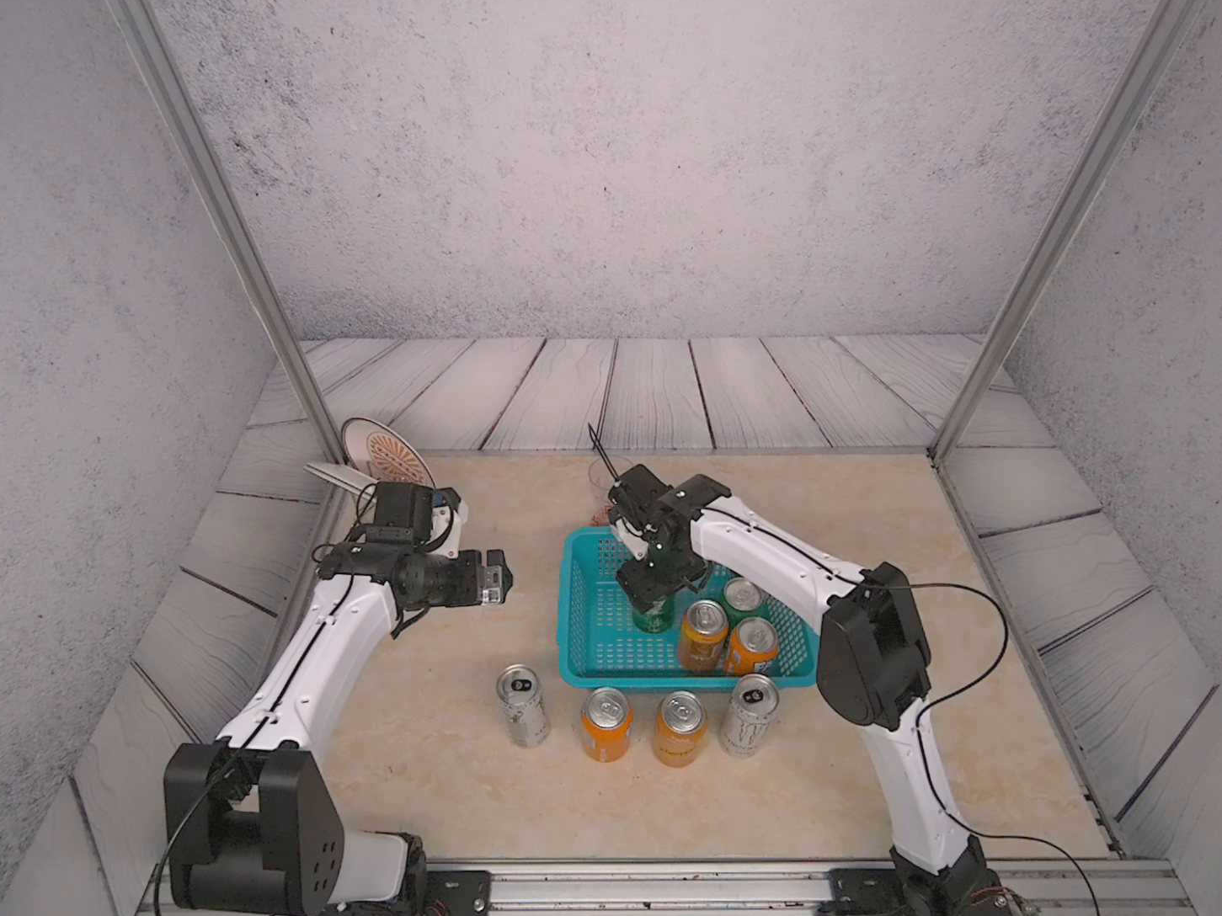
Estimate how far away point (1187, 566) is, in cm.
74.6
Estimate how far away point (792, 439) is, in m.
1.256
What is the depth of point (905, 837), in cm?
64.3
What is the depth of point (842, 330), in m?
1.066
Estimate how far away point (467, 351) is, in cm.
109.6
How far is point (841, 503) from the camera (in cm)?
116.5
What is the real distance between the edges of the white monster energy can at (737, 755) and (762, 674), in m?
0.127
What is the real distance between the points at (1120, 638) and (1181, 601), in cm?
11.6
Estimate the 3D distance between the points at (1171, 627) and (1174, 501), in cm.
15.2
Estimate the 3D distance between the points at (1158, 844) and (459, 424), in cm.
120.6
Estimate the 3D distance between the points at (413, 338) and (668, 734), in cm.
75.2
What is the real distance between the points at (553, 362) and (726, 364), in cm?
30.2
